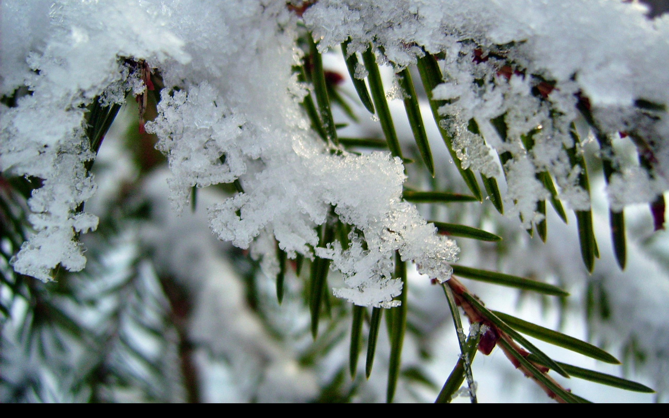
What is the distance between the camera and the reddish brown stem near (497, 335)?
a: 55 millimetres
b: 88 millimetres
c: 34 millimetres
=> a
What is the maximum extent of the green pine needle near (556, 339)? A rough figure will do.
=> 17 millimetres
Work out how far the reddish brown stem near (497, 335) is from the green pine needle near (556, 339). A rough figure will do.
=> 9 millimetres
